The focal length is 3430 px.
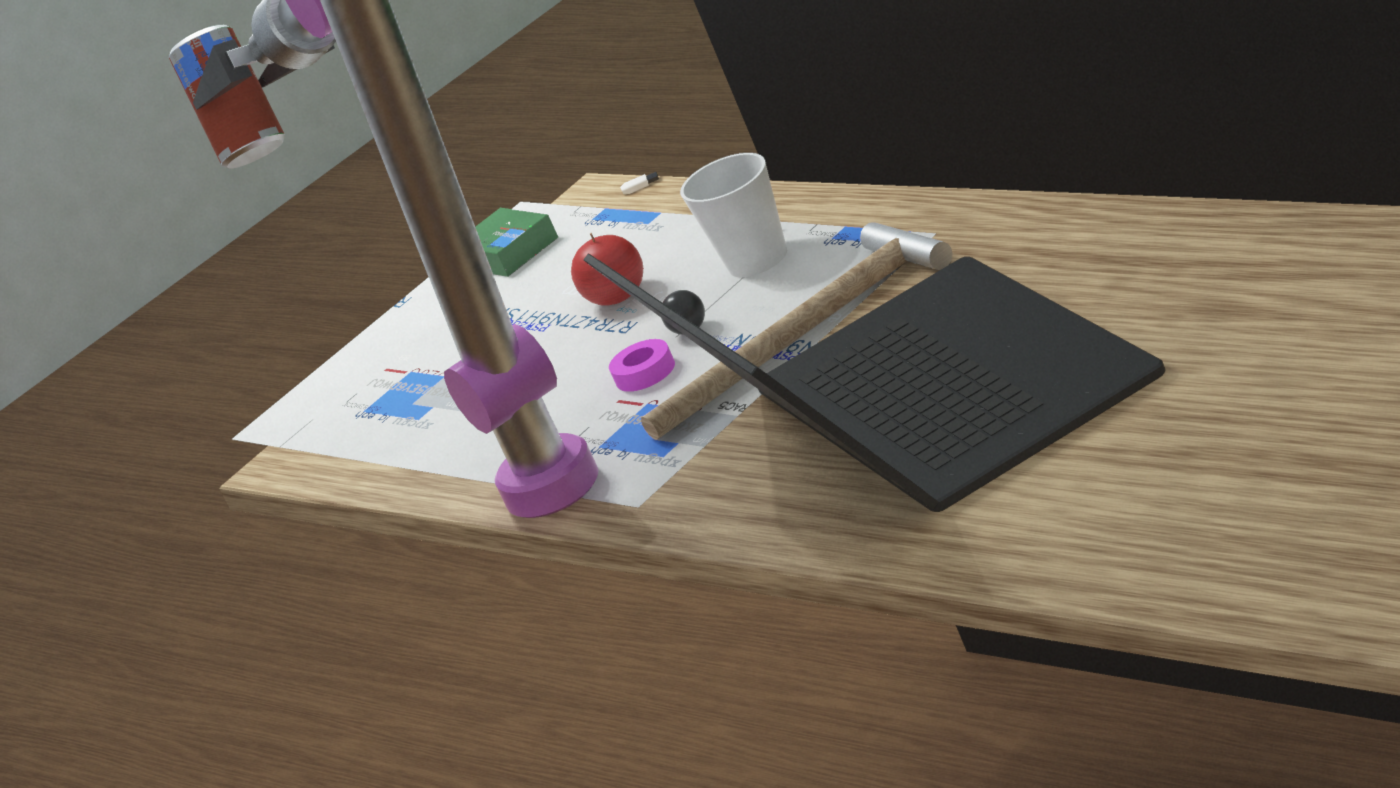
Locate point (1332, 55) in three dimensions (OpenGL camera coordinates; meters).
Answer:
(0.600, 0.321, -3.259)

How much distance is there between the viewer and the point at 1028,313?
303.4 centimetres

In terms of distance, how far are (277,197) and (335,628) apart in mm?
1622

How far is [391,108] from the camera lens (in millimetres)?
2853

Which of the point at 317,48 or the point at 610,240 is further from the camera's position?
the point at 610,240

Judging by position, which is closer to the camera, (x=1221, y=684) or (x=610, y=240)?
(x=610, y=240)

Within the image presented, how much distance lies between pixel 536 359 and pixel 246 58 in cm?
38.8

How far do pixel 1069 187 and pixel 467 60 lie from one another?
3102mm

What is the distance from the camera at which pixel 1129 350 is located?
2.912 m

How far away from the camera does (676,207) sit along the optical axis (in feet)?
11.607

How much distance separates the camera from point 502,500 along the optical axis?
10.289 ft

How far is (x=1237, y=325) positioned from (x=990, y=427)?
228mm

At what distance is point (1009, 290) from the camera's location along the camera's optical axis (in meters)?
3.084

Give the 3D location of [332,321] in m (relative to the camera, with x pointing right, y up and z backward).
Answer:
(-0.620, 0.122, -5.798)

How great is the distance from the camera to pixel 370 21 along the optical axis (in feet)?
9.204

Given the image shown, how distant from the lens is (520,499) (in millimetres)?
3072

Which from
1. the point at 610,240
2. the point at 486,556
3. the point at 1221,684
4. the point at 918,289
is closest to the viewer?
the point at 918,289
